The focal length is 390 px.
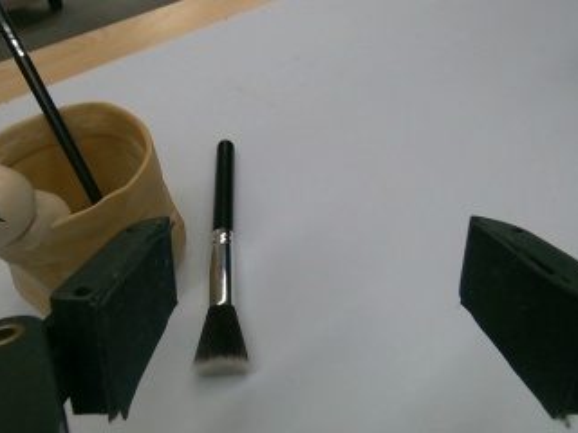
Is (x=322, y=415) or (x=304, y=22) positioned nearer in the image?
(x=322, y=415)

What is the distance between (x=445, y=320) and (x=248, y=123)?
0.602ft

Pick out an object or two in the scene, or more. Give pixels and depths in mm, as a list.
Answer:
- brush (221, 262): 208 mm

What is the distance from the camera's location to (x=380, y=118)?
0.955 ft

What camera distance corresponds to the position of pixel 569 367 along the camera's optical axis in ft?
0.22

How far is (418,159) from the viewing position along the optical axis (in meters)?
0.27

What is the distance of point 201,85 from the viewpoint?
1.018 ft

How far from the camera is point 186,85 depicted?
310 millimetres

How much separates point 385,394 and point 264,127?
19.0 centimetres

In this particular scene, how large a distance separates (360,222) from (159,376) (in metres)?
0.14

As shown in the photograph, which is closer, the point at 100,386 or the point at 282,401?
the point at 100,386

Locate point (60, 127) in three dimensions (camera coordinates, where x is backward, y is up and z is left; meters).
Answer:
(-0.171, 0.040, 0.102)

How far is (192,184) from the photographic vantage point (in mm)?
252

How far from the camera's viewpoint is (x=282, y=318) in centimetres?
20.1

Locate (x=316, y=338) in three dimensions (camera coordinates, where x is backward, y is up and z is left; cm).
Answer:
(-19.6, -6.1, -1.4)

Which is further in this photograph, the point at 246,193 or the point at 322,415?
the point at 246,193

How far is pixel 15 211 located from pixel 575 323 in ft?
0.49

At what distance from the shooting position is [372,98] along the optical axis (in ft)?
1.00
